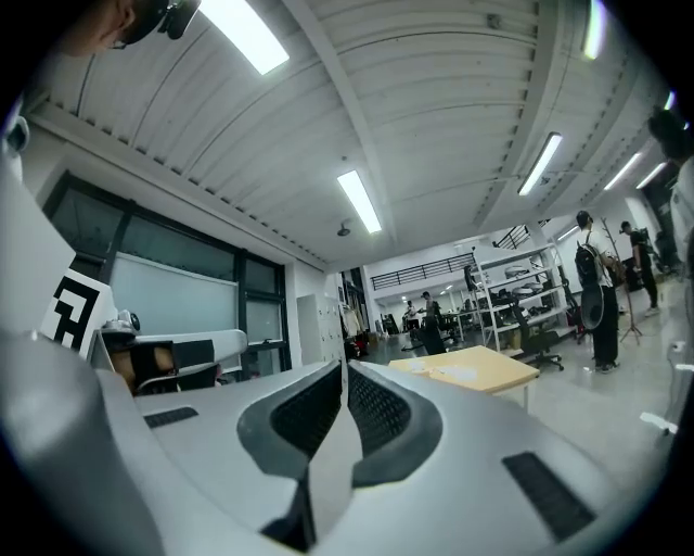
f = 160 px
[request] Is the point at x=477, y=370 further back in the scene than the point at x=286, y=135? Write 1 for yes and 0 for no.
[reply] 0
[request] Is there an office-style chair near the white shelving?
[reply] Yes, a dark office-style chair stands by the shelving.
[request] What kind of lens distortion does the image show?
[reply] Fisheye distortion with dark, rounded corners.
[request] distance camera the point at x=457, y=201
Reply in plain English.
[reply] It's about 2.26 meters away.
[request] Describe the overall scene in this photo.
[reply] A wide-angle view from behind a pale gripper with dark, textured inner pads looks out over a large indoor workspace. There is a table with a light wood-coloured top, white shelving holding equipment, and several people standing around. Dark-framed windows line the left side.
